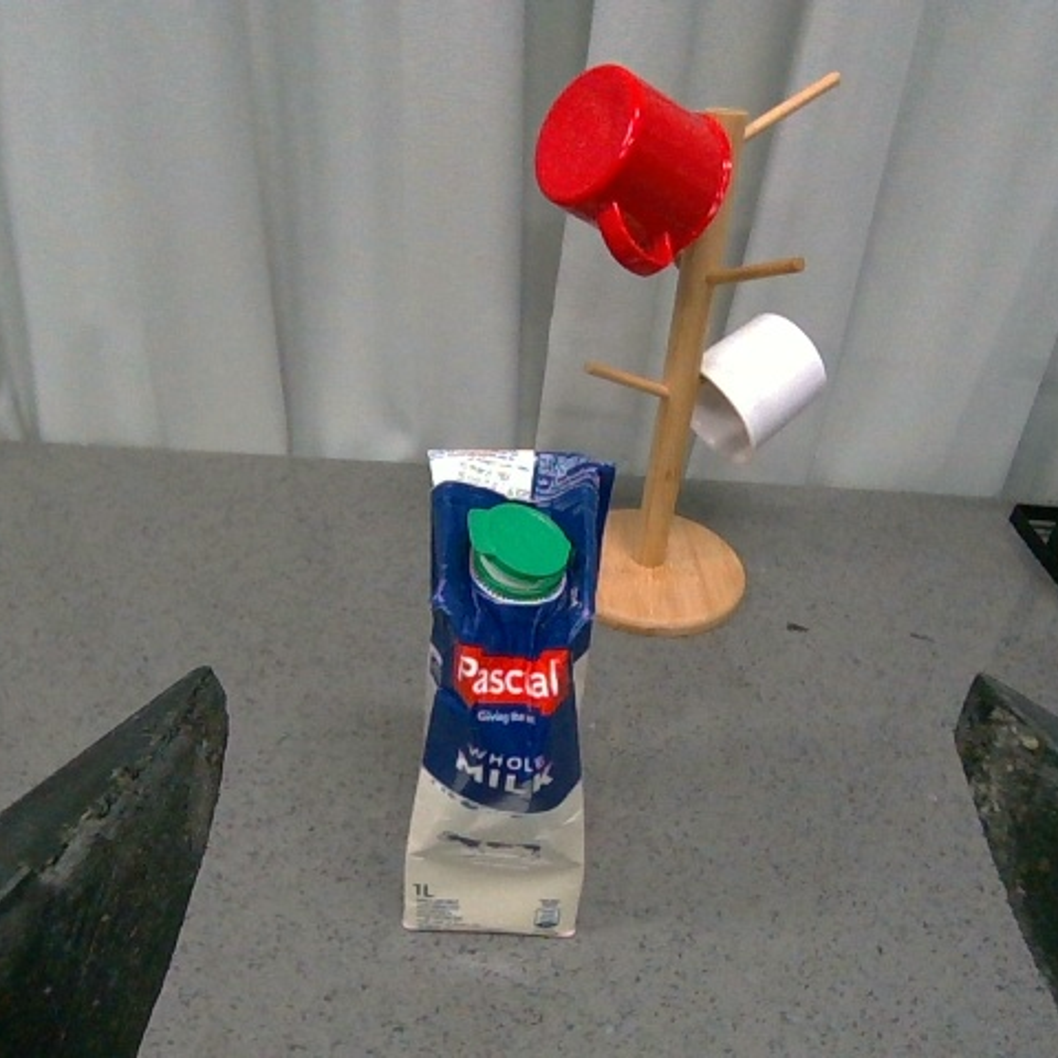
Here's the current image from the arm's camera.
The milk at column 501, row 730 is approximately 1.9 in in width.
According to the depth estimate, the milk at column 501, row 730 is 11.1 in from the camera.
